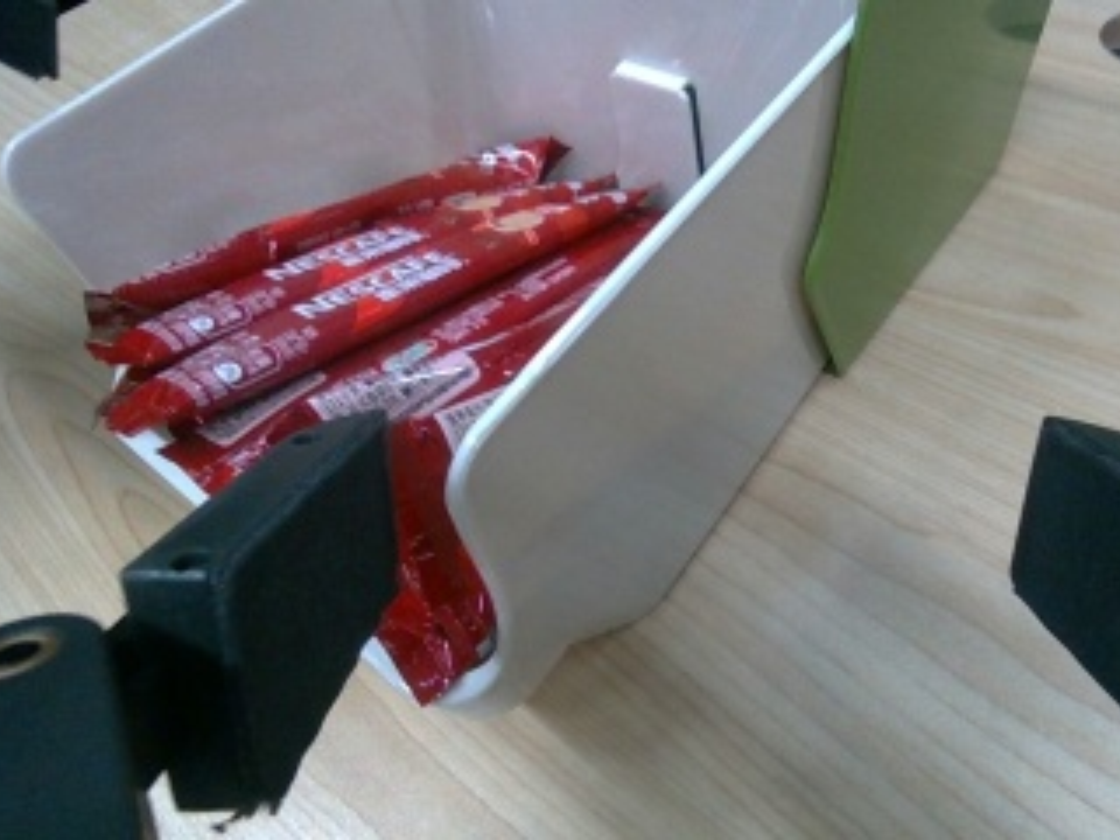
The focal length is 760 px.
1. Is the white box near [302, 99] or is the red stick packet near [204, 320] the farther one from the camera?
The white box
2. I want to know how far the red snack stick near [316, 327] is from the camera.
16.1 cm
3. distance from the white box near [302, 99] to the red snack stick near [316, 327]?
7.2 cm
